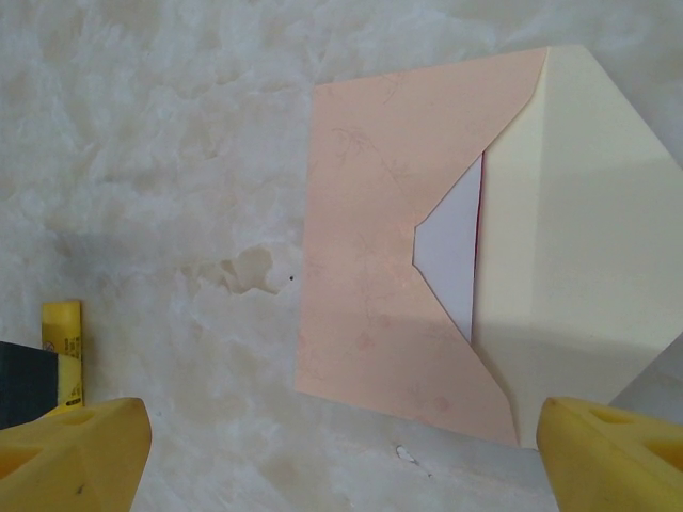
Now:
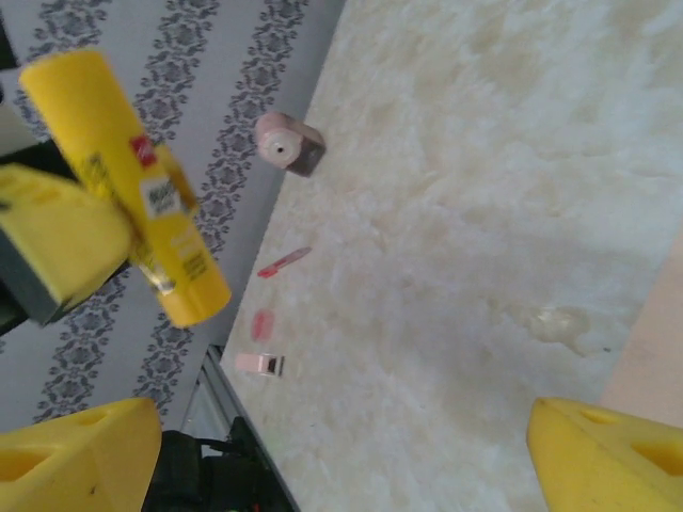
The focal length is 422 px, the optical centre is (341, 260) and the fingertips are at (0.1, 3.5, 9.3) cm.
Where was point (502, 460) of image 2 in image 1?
[244, 433]
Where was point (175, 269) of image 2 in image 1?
out of view
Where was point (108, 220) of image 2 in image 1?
out of view
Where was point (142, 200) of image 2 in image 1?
out of view
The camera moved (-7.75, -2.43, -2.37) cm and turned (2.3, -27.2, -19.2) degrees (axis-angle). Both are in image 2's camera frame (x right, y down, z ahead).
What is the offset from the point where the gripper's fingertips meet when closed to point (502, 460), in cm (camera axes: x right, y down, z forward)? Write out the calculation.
In image 1: (244, 433)
Lens distortion: small
Corrected for the turn = (244, 433) rotated by (-2.3, 27.2, 19.2) degrees = (390, 440)
Shift in x = 390 - 502 = -112 px
Pixels from centre = 390 - 341 = 49 px
Depth = (focal length * move right - pixels from centre * move ahead) / shift = (422 * (-7.75) - 49 * (-2.37)) / (-112) = (-3270.5 - (-116.13)) / (-112) = -3154.37 / (-112) = 28.2 cm
Right of the camera: about 10.8 cm
Down from the camera: about 13.5 cm
From the fingertips = (right, down, depth) - fingertips = (10.8, 13.5, 28.2) - (0.1, 3.5, 9.3) = (10.7, 10.0, 18.9) cm
Between the fingers? no
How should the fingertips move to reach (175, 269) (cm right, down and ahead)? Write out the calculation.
In image 1: out of view, so can't triangulate
Estimated depth: about 14.9 cm
Right of the camera = (x - centre x) * depth / focal length = (175 - 341) * 14.9 / 422 = -5.9 cm
Down from the camera = (y - centre y) * depth / focal length = (269 - 260) * 14.9 / 422 = 0.3 cm
From the fingertips = (right, down, depth) - fingertips = (-5.9, 0.3, 14.9) - (0.1, 3.5, 9.3) = (-6.0, -3.2, 5.6) cm
Between the fingers? no
